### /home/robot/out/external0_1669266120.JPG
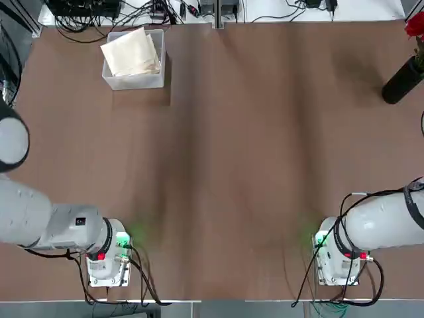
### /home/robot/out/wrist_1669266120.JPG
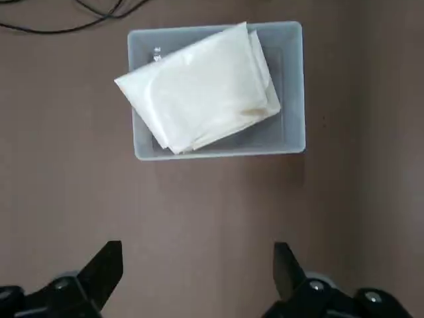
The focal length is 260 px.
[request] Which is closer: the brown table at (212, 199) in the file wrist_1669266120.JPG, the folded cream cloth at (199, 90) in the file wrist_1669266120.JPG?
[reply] folded cream cloth
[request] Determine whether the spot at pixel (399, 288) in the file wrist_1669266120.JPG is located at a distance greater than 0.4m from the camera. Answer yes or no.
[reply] Yes
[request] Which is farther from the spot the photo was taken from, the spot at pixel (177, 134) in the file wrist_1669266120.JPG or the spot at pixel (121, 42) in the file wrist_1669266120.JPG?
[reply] spot at pixel (121, 42) in the file wrist_1669266120.JPG
